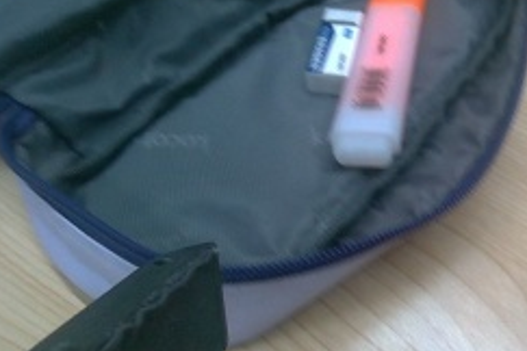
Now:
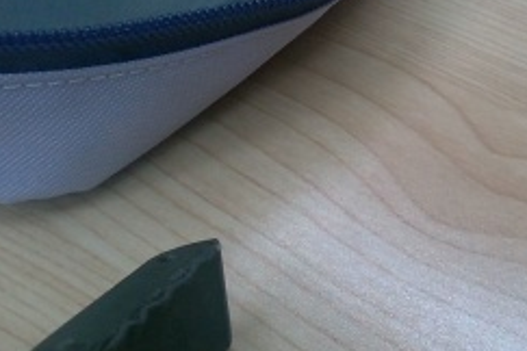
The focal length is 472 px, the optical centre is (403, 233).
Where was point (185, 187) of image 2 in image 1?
[314, 338]
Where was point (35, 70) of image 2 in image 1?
[249, 286]
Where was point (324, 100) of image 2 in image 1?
[418, 270]
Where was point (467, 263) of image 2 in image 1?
out of view
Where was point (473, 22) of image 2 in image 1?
out of view
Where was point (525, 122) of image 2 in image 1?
out of view
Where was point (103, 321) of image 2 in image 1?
on the gripper
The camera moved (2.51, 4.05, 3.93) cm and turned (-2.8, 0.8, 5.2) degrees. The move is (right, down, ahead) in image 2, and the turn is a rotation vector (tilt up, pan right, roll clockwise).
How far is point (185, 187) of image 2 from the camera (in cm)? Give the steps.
Same point in image 1: (314, 338)
Lens distortion: small
Without the rotation = (314, 338) rotated by (2.8, -0.8, -5.2) degrees = (317, 322)
Disparity in y = 322 − 187 = 135 px
Pixels from centre = 322 − 233 = 89 px
Depth = (focal length × move down − pixels from centre × move ahead) ÷ disparity = (472 × 4.05 − 89 × 3.93) ÷ 135 = (1911.6 − 349.77) ÷ 135 = 1561.83 ÷ 135 = 11.6 cm
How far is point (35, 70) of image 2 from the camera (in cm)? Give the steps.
Same point in image 1: (249, 286)
Lens distortion: small
Without the rotation = (249, 286) rotated by (2.8, -0.8, -5.2) degrees = (247, 277)
Disparity in x = 247 − 35 = 212 px
Pixels from centre = 247 − 403 = -156 px
Depth = (focal length × move right − pixels from centre × move ahead) ÷ disparity = (472 × 2.51 − (-156) × 3.93) ÷ 212 = (1184.72 − (-613.08)) ÷ 212 = 1797.8 ÷ 212 = 8.5 cm
